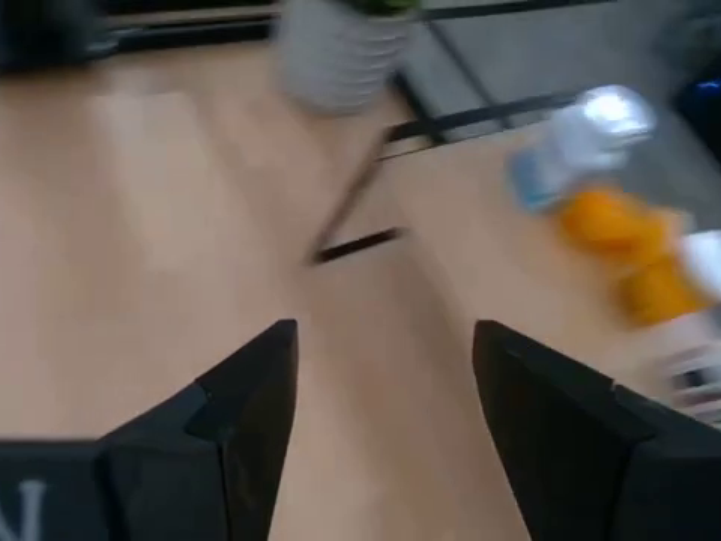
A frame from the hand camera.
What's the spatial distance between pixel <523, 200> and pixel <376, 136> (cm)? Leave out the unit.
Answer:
23.9
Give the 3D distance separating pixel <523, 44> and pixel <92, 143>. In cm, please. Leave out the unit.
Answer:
259.3
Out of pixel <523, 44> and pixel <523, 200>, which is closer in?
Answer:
pixel <523, 200>
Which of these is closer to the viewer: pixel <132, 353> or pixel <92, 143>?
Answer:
pixel <132, 353>
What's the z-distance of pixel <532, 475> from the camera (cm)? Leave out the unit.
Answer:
8.5
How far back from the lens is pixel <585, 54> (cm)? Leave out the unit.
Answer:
268.3
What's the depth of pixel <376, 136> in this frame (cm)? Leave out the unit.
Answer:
56.5
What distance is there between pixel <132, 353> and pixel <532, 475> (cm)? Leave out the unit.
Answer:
34.9
